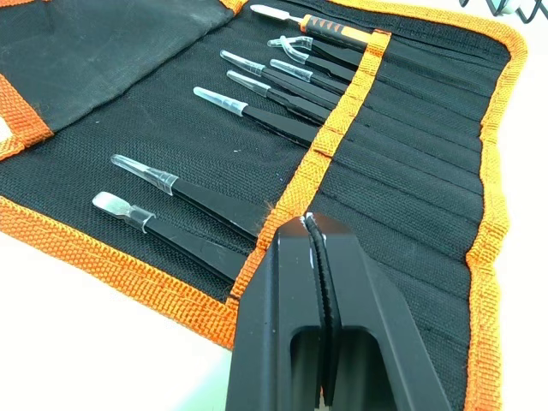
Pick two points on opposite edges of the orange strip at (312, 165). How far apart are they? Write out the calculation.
Physical size ≈ 1.0 cm
Edge pixels: (302, 159), (325, 172)
Apparent size = √((325 − 302)² + (172 − 159)²) = 26 px
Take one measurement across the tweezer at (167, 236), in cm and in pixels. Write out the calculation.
Physical size ≈ 5.4 cm
Edge pixels: (93, 202), (239, 270)
Apparent size = √((239 − 93)² + (270 − 202)²) = 161 px
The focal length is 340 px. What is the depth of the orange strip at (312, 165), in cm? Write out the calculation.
Depth = focal length × physical size ÷ apparent size = 340 × 1.0 ÷ 26 = 13.1 cm
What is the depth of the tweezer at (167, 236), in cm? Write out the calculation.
Depth = focal length × physical size ÷ apparent size = 340 × 5.4 ÷ 161 = 11.4 cm
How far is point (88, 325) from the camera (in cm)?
9.4
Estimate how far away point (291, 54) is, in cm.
18.5
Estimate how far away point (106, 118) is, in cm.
13.6
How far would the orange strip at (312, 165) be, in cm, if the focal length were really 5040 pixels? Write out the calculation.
Depth = focal length × physical size ÷ apparent size = 5040 × 1.0 ÷ 26 = 193.8 cm
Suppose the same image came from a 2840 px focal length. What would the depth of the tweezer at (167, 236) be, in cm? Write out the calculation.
Depth = focal length × physical size ÷ apparent size = 2840 × 5.4 ÷ 161 = 95.3 cm
